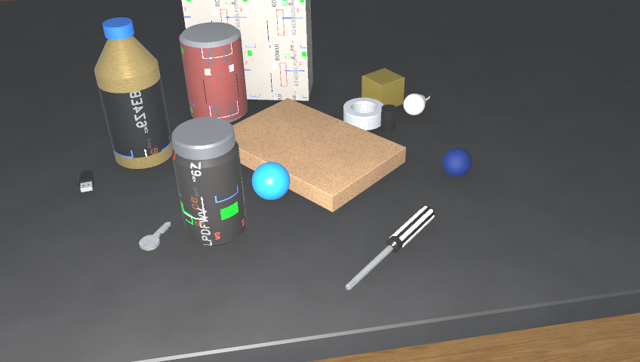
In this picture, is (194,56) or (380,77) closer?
(194,56)

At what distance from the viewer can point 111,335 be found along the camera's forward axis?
51.6 centimetres

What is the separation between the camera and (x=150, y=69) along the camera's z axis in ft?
2.21

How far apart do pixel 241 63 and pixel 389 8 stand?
0.45m

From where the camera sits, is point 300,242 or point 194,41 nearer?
point 300,242

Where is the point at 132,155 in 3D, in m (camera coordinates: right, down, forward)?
(-0.210, -0.028, 0.710)

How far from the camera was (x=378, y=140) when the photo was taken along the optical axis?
2.363 feet

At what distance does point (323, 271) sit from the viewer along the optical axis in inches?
22.60

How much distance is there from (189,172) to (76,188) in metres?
0.20

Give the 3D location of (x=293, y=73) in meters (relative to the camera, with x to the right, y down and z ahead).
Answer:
(-0.035, -0.141, 0.828)

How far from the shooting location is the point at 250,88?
0.85 meters

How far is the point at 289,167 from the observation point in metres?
0.68

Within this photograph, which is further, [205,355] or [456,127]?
[456,127]

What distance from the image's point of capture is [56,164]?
73.1cm

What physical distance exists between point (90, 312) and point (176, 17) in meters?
0.71

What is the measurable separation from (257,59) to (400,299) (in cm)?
40.8

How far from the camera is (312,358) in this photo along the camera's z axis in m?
0.52
